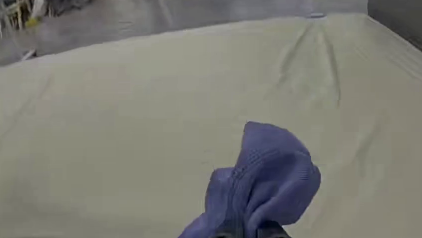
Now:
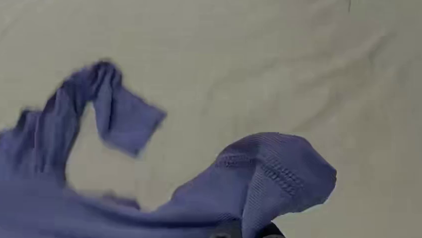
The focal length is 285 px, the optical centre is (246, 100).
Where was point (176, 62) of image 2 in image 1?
[177, 175]
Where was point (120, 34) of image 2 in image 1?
[120, 141]
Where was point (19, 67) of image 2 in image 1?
[25, 168]
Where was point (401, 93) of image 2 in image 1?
[392, 191]
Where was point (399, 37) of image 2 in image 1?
[390, 125]
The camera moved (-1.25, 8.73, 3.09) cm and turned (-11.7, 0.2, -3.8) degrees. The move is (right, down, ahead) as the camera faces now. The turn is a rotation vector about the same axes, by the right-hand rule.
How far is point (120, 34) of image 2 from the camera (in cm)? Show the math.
Match in image 1: (120, 141)
Lens distortion: too large to triangulate
Depth ≈ 54.0 cm
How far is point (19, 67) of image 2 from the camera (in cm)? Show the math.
Match in image 1: (25, 168)
Lens distortion: too large to triangulate
Depth ≈ 48.6 cm
